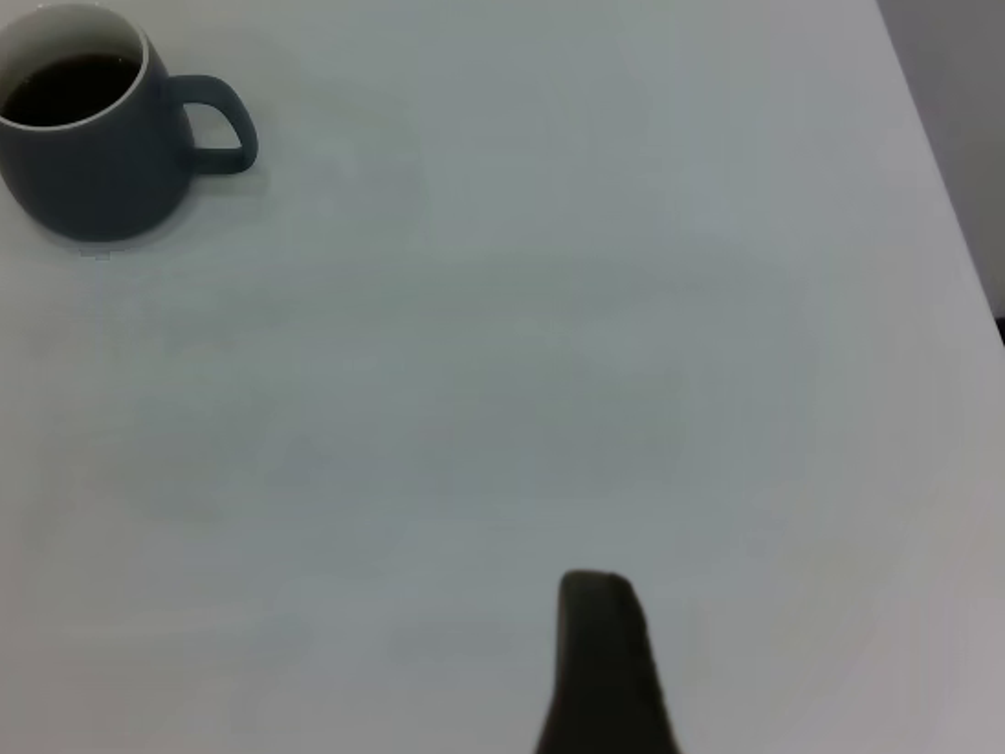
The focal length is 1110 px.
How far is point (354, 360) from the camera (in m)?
0.539
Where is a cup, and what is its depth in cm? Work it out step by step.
Pixel: (79, 169)
Endpoints: (39, 7), (169, 216)
Span in the image = √((169 - 39)² + (216 - 7)²) = 246 px
Real span ≈ 11.9 cm
Distance = focal length × real span / span in the image = 1110 × 11.9 / 246 = 53.7 cm
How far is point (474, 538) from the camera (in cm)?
49.6
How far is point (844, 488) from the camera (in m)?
0.508
